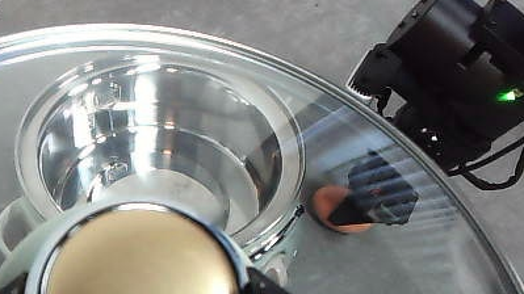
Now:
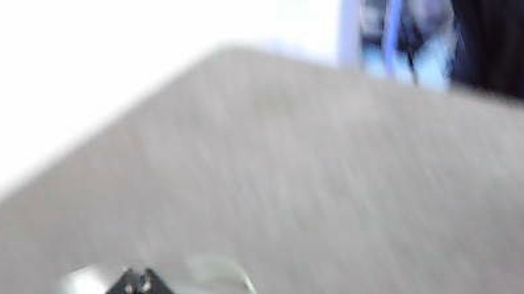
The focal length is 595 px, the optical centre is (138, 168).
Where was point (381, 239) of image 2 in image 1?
hidden
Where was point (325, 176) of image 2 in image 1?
hidden
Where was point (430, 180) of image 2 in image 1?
hidden
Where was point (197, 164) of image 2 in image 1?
out of view
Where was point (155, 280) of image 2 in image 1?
on the gripper
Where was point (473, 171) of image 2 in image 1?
out of view
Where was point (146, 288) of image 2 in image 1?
on the gripper
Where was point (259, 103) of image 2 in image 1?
out of view
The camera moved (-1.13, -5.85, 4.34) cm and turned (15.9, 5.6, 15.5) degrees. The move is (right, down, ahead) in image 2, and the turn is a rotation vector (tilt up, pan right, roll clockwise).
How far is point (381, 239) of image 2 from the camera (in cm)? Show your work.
Match in image 1: hidden, so can't triangulate
Estimated depth ≈ 67.2 cm
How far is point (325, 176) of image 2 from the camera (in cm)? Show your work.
Match in image 1: hidden, so can't triangulate
Estimated depth ≈ 77.8 cm
